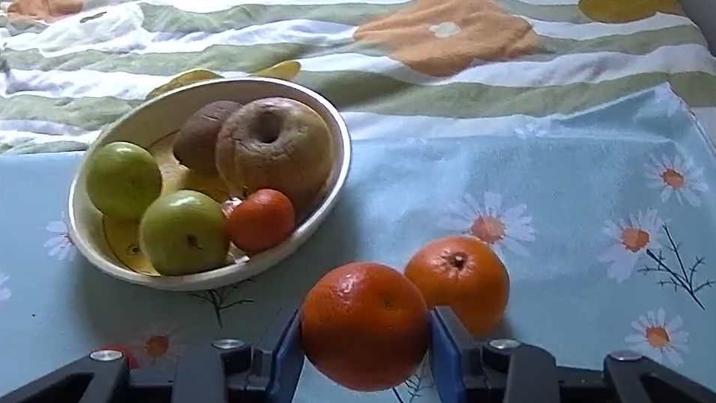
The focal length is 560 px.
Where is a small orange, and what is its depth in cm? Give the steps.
Position in the image: (364, 324)
Endpoints: (364, 262), (364, 391)
Apparent span = 391 - 262 = 129 px
Physical span ≈ 3.2 cm
Distance = focal length * physical span / apparent span = 560 * 3.2 / 129 = 13.9 cm
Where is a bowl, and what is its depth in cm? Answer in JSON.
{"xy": [95, 243], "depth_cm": 33.9}
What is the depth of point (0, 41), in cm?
102.6
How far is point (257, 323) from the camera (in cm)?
31.6
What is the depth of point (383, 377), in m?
0.13
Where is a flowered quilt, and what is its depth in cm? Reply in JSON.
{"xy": [279, 25], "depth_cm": 92.8}
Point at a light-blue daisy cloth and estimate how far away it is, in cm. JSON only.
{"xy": [580, 191], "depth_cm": 37.1}
